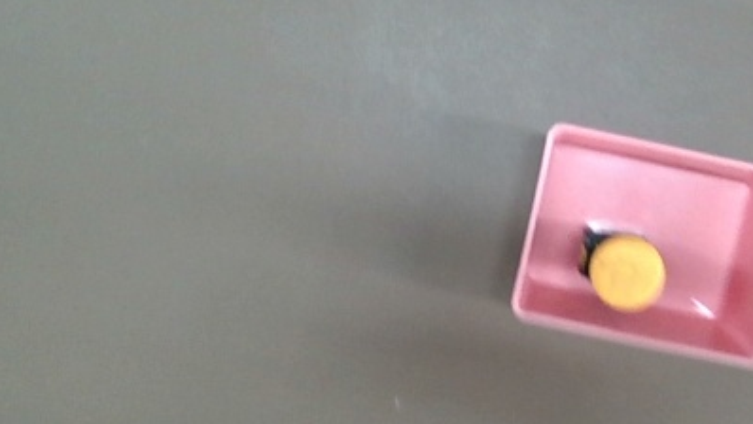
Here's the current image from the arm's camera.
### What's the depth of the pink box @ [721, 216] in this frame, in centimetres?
About 47 cm from the camera.

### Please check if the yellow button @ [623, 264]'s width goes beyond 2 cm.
Yep

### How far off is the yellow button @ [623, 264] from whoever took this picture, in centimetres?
I'd estimate 39 cm.

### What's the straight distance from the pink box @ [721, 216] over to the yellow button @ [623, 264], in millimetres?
116 mm

